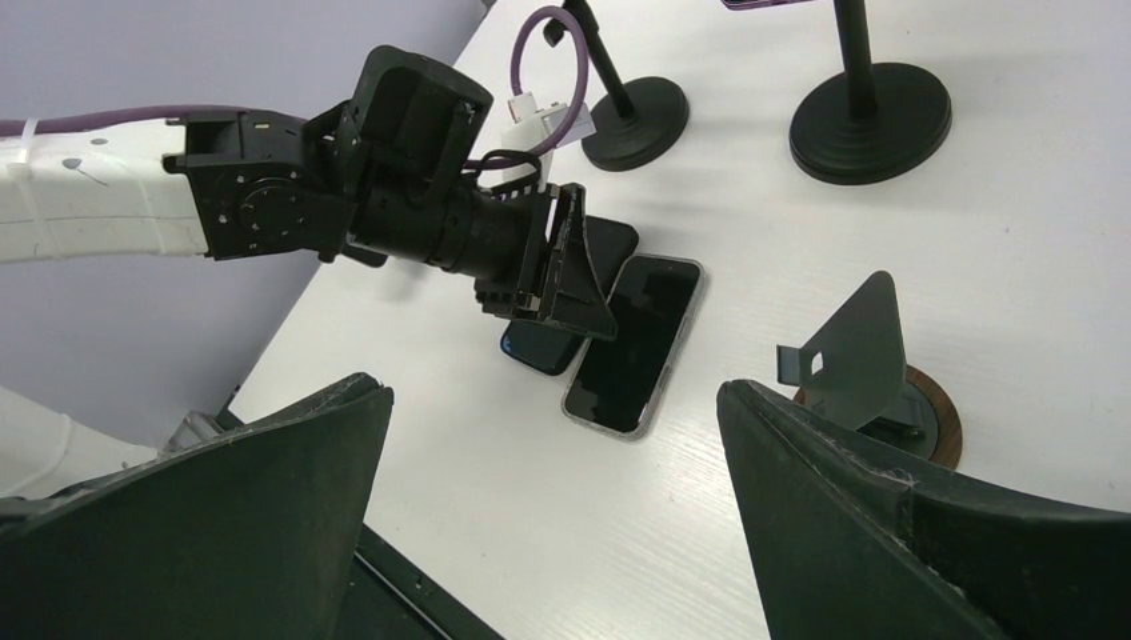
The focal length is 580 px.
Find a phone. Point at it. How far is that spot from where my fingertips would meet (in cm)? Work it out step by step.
Where the fingertips would meet: at (551, 388), depth ≈ 14.9 cm
Phone: at (610, 399), depth ≈ 43.9 cm
Forward = object depth − fingertip depth = 43.9 − 14.9 = 29.0 cm
Right of the fingertips ≈ 4.0 cm
Down from the fingertips ≈ 4.4 cm
Straight-line distance = √(forward² + right² + down²) = √(29.0² + 4.0² + 4.4²) = 29.6 cm
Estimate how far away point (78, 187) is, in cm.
26.6
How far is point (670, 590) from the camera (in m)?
0.362
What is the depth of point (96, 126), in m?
0.289
